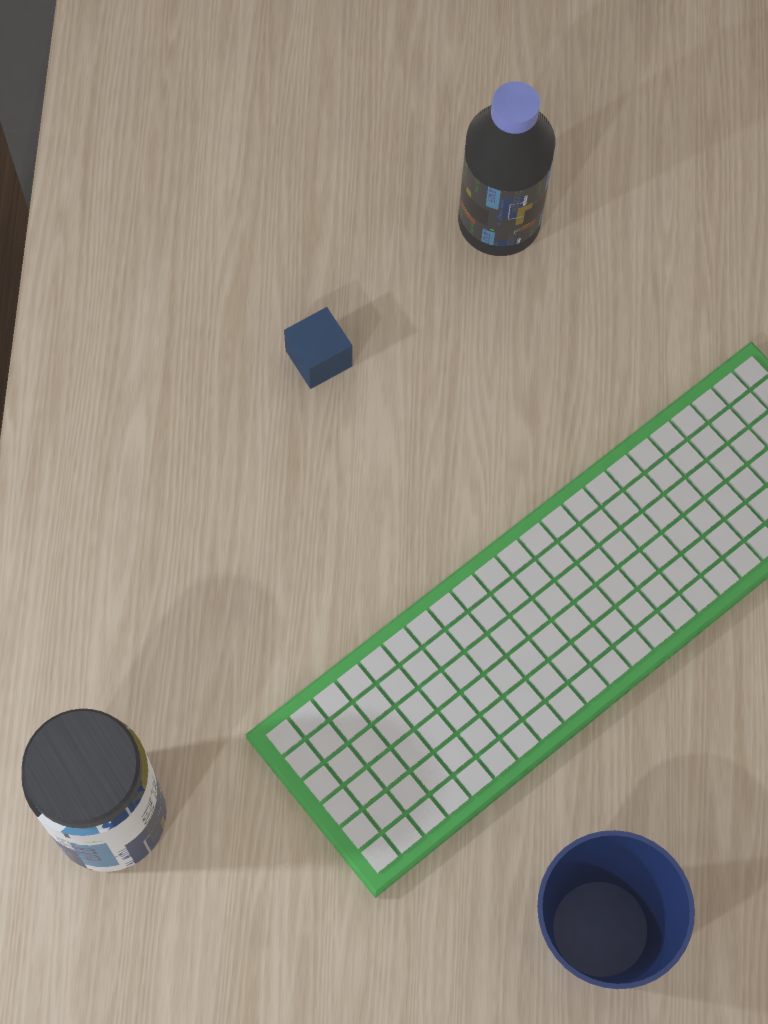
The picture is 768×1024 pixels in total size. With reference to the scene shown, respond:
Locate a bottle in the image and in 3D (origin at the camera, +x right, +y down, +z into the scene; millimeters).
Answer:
(506, 172), at (79, -218, 1281)

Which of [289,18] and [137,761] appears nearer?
[137,761]

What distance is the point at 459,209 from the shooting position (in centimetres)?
137.5

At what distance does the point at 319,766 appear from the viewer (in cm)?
124.4

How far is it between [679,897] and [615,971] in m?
0.080

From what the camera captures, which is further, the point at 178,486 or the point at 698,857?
the point at 178,486

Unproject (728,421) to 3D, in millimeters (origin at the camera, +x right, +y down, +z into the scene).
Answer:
(229, -60, 1325)

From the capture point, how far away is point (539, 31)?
1.447 m

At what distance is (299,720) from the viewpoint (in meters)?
1.251

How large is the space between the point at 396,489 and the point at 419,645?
114 mm

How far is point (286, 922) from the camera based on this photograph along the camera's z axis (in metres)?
1.224

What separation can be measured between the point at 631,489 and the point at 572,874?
26.1cm

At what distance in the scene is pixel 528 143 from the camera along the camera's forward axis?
126.9 centimetres

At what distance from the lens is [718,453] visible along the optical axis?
131.7 centimetres

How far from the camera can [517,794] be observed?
125.3 cm

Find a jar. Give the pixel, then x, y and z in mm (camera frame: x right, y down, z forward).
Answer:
(94, 789), at (-161, 154, 1108)

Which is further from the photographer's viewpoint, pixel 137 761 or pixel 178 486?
pixel 178 486

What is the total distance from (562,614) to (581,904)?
0.183 m

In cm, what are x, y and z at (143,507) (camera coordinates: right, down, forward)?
(-15.9, -0.3, 131.6)
